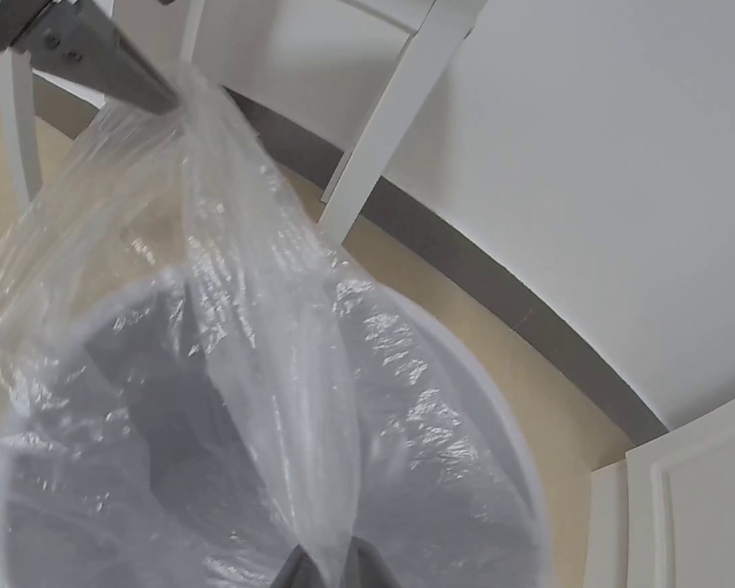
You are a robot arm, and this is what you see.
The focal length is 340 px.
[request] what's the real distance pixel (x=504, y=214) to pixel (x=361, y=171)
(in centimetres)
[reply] about 44.7 cm
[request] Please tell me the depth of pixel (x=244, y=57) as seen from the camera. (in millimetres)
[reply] about 612 mm
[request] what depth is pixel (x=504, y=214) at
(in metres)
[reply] about 0.618 m
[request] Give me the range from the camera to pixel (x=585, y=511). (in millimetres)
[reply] about 490 mm
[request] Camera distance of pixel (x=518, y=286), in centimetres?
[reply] about 67.1 cm
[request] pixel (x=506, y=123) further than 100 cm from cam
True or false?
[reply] false
